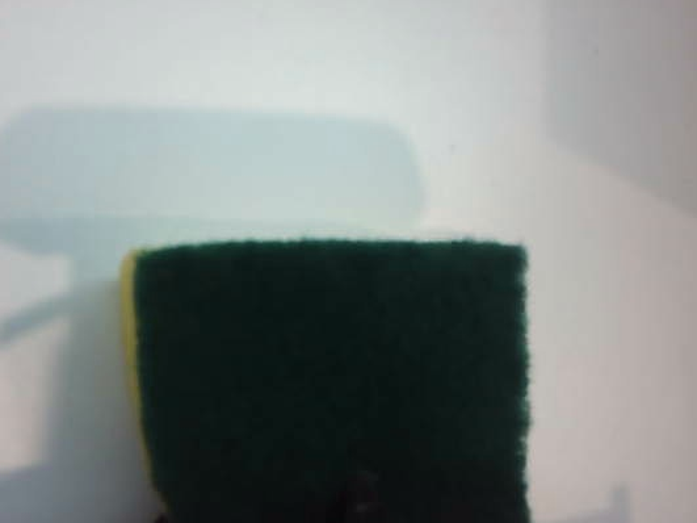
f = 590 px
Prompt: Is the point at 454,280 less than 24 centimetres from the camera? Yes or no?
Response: Yes.

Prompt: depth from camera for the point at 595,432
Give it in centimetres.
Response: Around 14.5 centimetres.

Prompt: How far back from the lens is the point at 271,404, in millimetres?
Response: Around 89 millimetres.

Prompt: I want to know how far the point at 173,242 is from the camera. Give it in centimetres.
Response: Around 11.2 centimetres.

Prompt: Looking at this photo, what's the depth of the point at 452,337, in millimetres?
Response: Around 98 millimetres.

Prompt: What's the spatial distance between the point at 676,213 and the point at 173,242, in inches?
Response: Around 5.1 inches.

